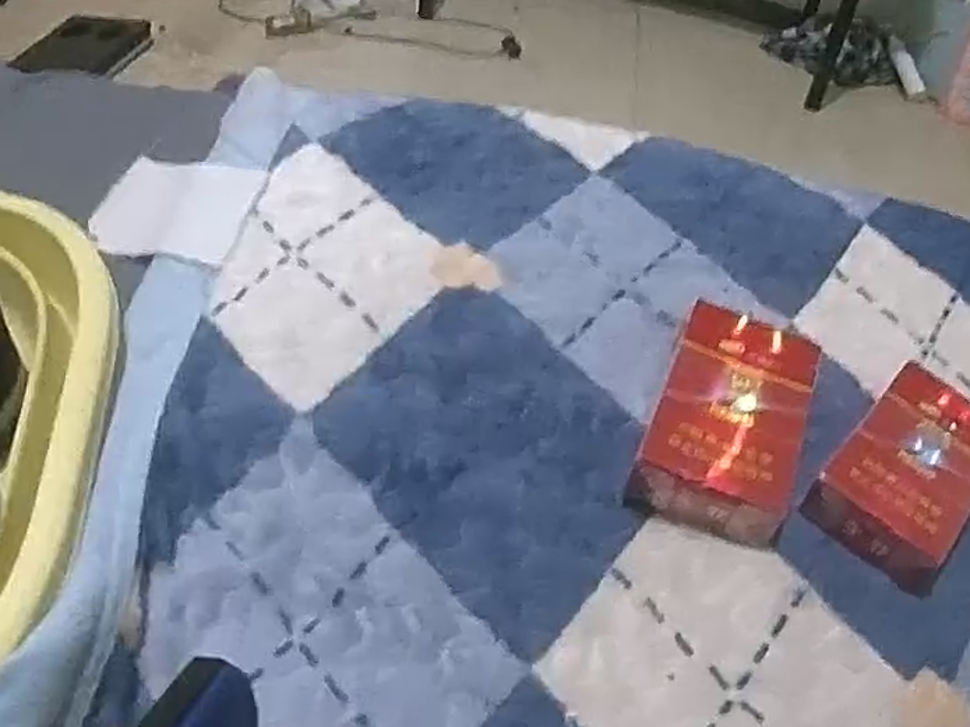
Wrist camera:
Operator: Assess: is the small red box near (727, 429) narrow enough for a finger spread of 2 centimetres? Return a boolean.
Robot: False
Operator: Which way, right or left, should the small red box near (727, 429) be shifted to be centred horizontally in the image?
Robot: left
